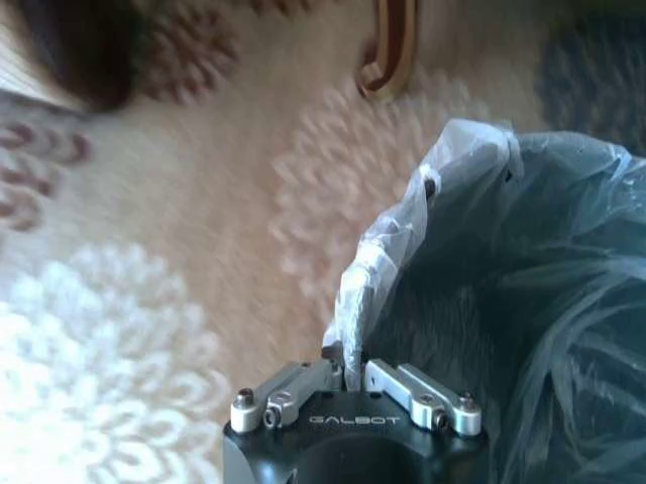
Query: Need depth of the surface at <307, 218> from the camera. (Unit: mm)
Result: 535 millimeters.
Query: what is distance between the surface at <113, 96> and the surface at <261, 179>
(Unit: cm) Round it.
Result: 32 centimeters.
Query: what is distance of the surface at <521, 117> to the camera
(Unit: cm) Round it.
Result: 58 centimeters.
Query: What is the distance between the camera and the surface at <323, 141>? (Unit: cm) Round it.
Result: 59 centimeters.
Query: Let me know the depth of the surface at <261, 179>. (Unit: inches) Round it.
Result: 22 inches.
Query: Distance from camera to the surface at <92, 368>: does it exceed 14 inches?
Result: Yes.
